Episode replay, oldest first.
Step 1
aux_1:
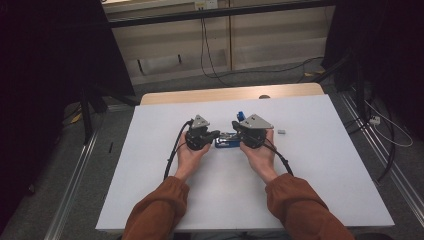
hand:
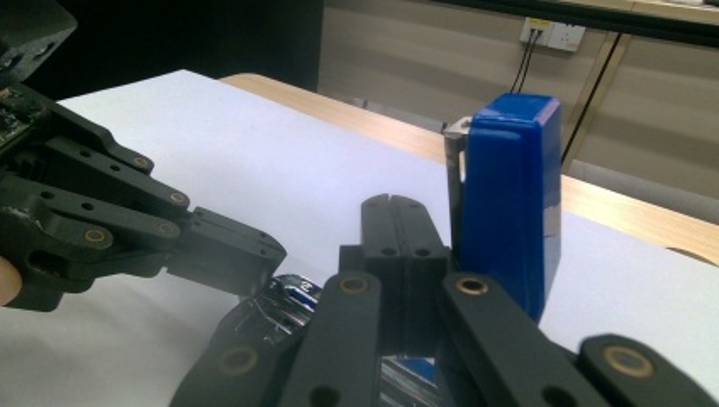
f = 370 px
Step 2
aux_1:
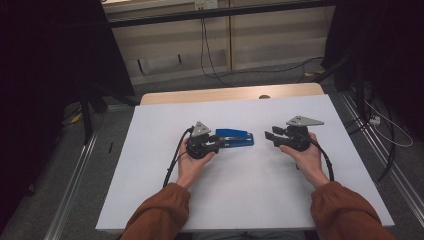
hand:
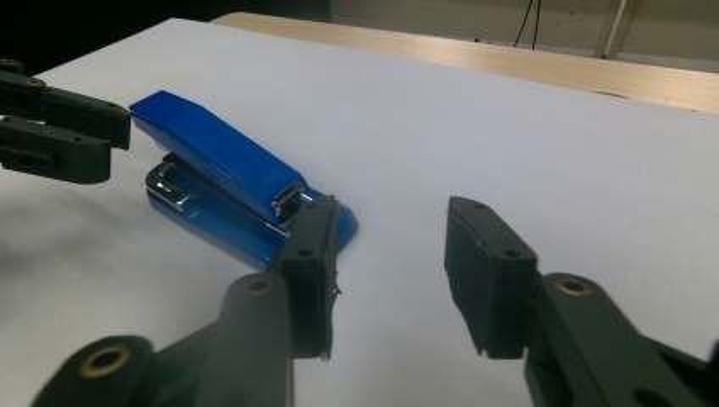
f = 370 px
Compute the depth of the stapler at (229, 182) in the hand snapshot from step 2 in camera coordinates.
The camera is separated from the stapler at (229, 182) in the hand snapshot from step 2 by 6.8 inches.
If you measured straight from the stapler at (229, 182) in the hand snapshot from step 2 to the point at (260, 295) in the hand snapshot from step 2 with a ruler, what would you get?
Between the stapler at (229, 182) in the hand snapshot from step 2 and the point at (260, 295) in the hand snapshot from step 2, the distance is 4.6 inches.
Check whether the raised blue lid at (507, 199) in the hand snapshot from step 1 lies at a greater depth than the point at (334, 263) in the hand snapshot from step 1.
no
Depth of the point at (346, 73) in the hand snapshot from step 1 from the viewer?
From the lens, the point at (346, 73) in the hand snapshot from step 1 is about 60.4 inches away.
